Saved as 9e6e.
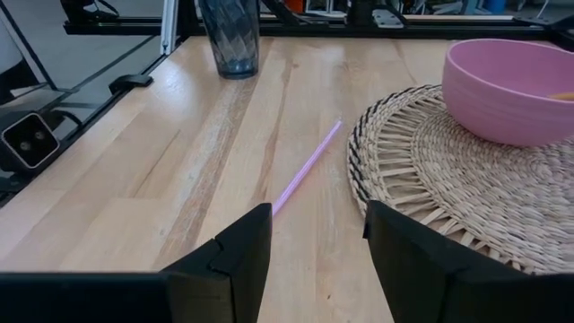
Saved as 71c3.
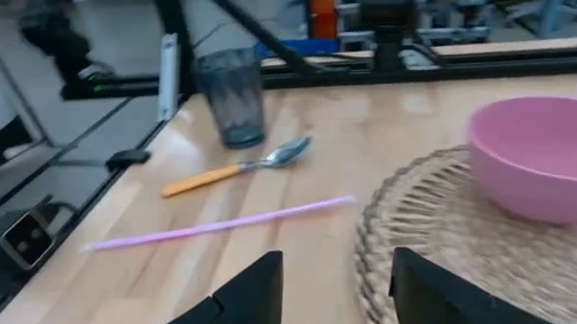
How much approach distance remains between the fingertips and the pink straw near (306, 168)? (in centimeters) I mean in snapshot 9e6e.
17.1 cm.
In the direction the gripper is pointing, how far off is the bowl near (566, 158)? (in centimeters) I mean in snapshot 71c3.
26.6 cm.
